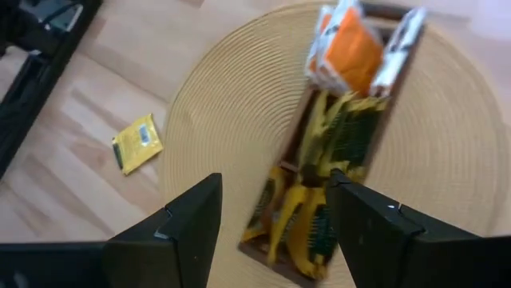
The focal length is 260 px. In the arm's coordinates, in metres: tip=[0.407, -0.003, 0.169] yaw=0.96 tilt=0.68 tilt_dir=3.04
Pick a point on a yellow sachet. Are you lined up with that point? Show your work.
Yellow sachet: at (137, 145)
Going straight down, the gripper lands at: (315, 193)
Error right in the image ≈ -0.243 m
Error up in the image ≈ 0.069 m
Image right, in the arm's axes = (cos(yaw), sin(yaw)) = (cos(0.96), sin(0.96)) = (0.574, 0.819)
Image up, in the arm's axes = (-sin(yaw), cos(yaw)) = (-0.819, 0.574)
Move = error right × image right + error up × image up = -0.243 × (0.574, 0.819) + 0.069 × (-0.819, 0.574) = (-0.196, -0.159) m
New position = tip + move = (0.407, -0.003) + (-0.196, -0.159) = (0.211, -0.162) m
Distance to move = √((-0.196)² + (-0.159)²) = 0.252 m
Lined up (within 0.02 m)? 0.252 ≥ 0.02, so no
